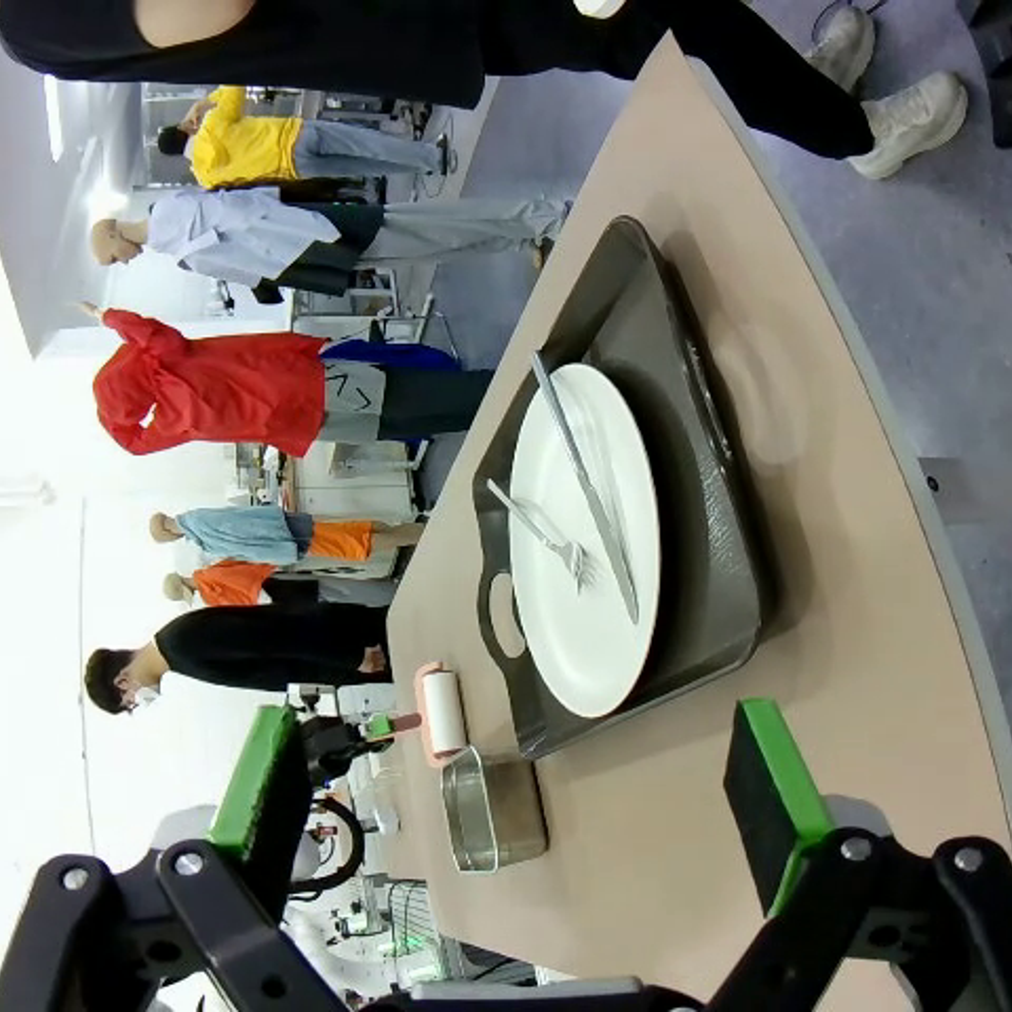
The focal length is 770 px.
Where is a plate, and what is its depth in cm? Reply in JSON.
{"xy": [574, 656], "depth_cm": 58.2}
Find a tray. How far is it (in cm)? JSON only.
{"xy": [722, 572], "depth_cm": 41.9}
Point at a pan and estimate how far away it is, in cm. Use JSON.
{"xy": [494, 814], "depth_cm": 67.6}
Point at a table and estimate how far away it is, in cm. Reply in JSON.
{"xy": [869, 612], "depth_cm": 32.1}
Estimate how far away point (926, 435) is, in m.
1.256
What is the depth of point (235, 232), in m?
2.032
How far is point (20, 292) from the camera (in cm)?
339.0
